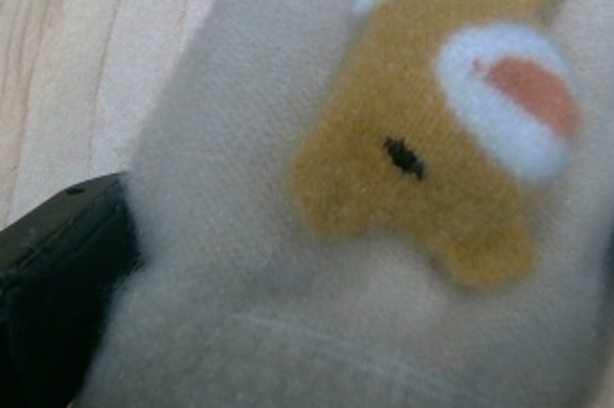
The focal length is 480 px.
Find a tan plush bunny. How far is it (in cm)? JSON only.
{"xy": [433, 152], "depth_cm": 5.7}
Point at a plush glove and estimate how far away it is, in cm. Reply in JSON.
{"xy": [301, 345], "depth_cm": 5.8}
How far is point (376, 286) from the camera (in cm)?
6.1
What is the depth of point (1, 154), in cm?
10.7
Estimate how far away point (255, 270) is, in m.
0.059
